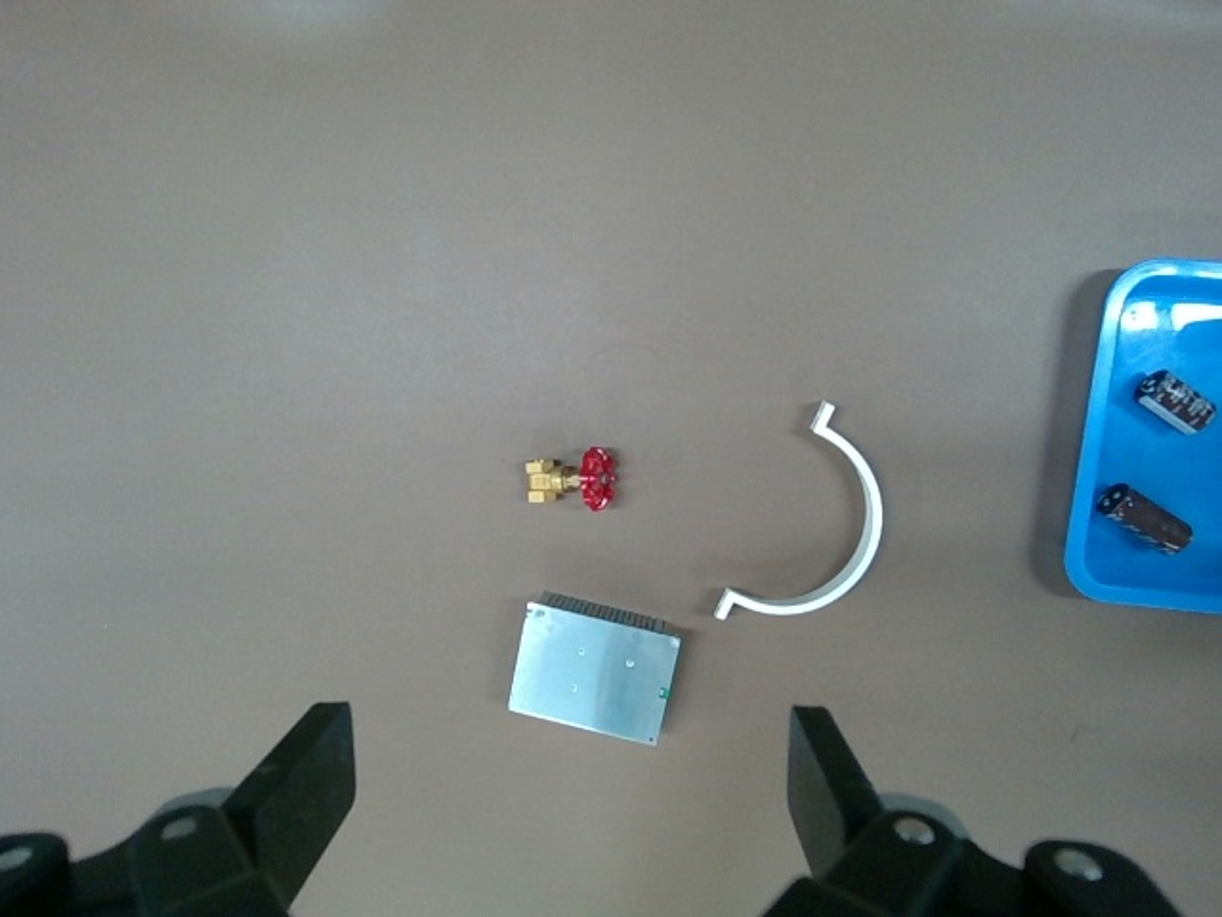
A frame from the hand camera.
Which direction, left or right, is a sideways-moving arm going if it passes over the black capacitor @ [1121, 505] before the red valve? left
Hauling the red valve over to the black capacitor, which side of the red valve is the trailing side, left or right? left
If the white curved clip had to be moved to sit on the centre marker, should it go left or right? left
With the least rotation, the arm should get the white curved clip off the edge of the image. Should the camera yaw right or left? left
